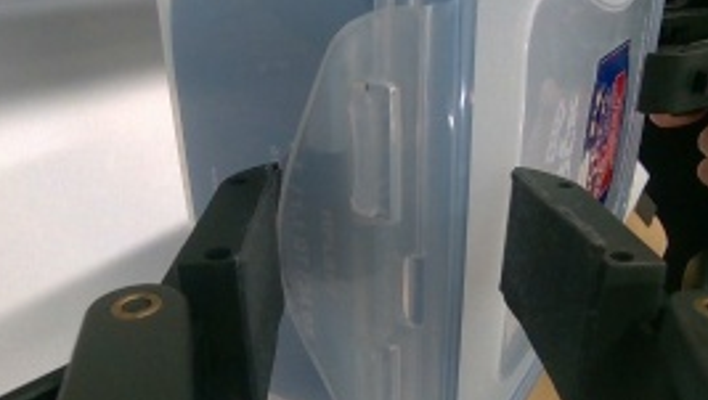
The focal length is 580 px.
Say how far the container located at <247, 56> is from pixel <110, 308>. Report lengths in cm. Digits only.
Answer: 7.5
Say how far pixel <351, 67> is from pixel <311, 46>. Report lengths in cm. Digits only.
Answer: 1.5
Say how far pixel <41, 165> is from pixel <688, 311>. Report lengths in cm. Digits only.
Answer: 18.5
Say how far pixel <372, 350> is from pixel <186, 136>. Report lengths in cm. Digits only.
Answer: 7.9
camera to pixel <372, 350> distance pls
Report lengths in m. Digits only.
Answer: 0.133
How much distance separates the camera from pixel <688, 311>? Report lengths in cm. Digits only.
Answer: 7.4
